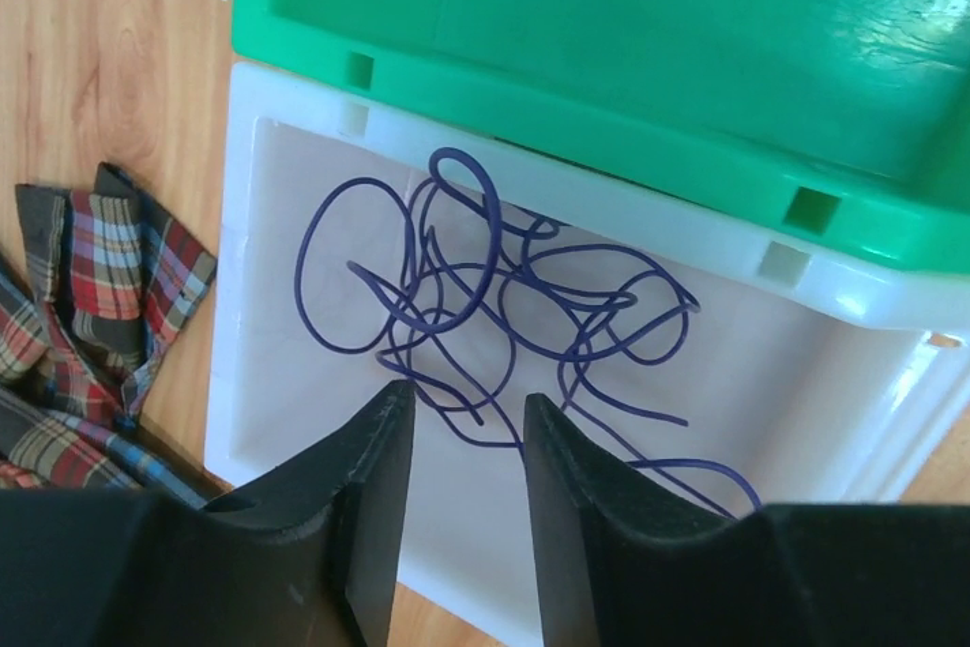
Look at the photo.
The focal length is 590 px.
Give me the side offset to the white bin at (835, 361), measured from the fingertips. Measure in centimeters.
Something like 10.4 cm right.
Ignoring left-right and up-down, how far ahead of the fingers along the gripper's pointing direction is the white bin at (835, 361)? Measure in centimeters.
Still 1.9 cm.
